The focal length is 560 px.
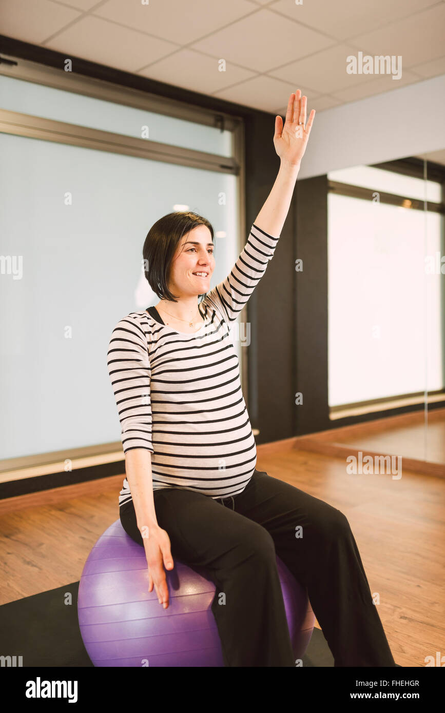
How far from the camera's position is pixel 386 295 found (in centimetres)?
404

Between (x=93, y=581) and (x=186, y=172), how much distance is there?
9.99 ft

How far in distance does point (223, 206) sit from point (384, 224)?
1.17m

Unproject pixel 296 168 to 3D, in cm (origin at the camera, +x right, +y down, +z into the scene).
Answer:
(22, -55, 164)

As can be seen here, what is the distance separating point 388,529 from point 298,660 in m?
1.41

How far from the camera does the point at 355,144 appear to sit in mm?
4027

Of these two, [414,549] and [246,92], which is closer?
[414,549]

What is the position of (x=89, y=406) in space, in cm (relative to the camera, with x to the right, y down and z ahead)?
(-81, 31, 344)

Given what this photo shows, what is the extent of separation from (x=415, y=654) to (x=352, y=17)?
283cm

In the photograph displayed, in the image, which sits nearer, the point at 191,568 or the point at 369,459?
the point at 191,568

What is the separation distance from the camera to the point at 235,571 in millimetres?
1251

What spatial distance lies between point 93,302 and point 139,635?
2366 mm

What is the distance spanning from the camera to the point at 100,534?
273 centimetres

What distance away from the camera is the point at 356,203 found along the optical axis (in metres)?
4.22

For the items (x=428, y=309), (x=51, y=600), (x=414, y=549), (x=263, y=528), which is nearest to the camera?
(x=263, y=528)

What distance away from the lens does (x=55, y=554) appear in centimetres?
254

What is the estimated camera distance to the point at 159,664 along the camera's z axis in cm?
135

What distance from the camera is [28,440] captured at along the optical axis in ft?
10.5

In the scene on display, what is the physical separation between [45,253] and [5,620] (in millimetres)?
1957

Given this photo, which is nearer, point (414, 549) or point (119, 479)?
point (414, 549)

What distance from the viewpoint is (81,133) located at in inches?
129

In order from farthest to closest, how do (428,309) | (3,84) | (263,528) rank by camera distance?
1. (428,309)
2. (3,84)
3. (263,528)

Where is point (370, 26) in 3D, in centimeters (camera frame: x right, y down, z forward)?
(76, -171, 291)
